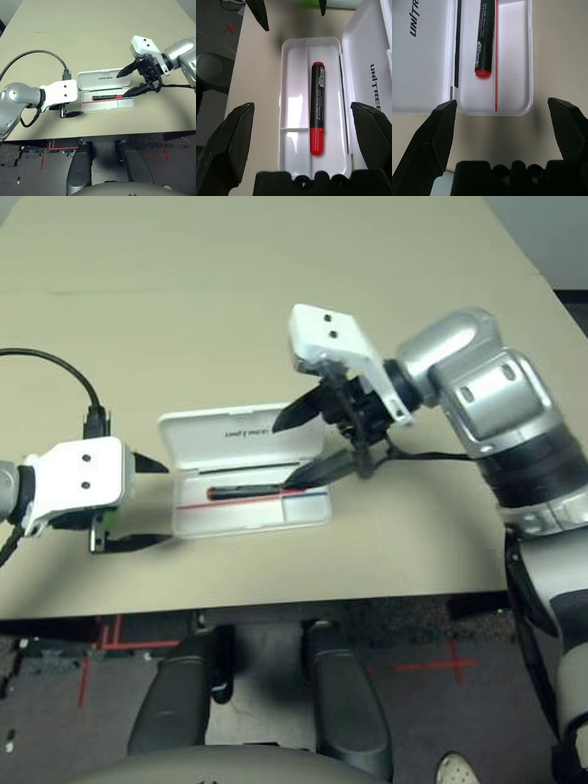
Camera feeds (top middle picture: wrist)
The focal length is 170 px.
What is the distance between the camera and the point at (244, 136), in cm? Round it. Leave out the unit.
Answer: 10
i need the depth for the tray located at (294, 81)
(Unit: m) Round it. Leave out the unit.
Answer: 0.25
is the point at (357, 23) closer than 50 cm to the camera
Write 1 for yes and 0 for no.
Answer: 1
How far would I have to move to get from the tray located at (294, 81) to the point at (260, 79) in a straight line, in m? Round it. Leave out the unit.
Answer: 0.05
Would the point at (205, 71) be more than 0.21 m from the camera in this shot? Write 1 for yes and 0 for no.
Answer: 1
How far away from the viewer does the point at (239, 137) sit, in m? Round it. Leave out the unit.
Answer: 0.09
